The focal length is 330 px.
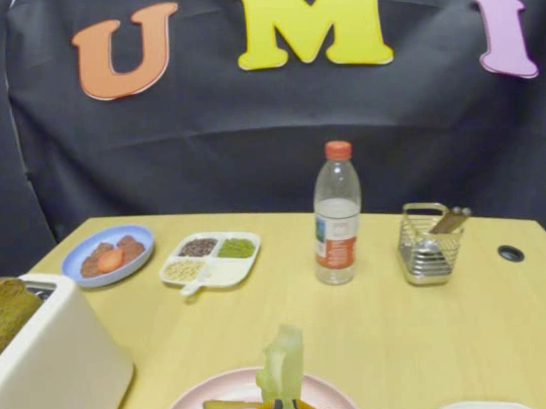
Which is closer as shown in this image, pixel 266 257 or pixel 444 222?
pixel 444 222

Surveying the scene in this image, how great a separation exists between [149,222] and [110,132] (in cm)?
32.4

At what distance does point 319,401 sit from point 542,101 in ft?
3.05

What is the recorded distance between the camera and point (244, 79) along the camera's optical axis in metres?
0.75

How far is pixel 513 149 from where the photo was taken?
690 mm

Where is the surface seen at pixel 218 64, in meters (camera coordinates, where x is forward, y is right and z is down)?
(0.735, -0.138, -0.409)

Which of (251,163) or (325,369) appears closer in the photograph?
(325,369)

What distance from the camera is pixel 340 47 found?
68.1 centimetres

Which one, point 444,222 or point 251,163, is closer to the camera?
point 444,222

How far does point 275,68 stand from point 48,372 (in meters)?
0.79

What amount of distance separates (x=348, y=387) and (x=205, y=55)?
83.4cm

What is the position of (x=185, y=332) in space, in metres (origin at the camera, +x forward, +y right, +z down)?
(0.409, -0.126, 0.199)

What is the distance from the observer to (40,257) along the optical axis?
2.832 feet

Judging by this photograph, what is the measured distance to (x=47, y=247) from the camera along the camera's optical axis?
0.89 metres

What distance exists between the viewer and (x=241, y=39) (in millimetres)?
705

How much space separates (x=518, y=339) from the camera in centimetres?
31.0

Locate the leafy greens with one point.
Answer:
(283, 366)

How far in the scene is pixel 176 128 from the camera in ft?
2.64
